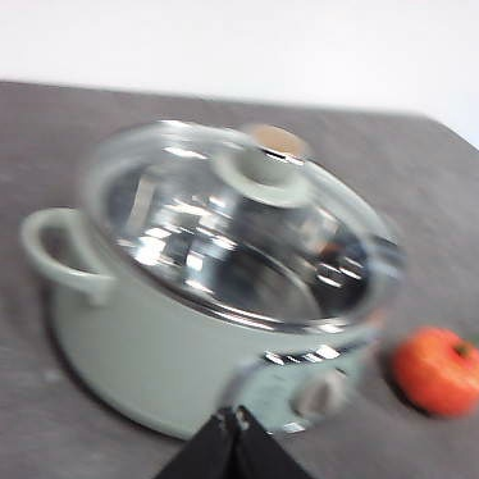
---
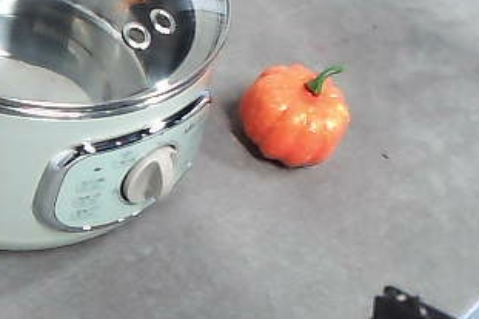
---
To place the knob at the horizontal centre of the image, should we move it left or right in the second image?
right

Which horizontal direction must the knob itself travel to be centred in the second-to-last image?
left

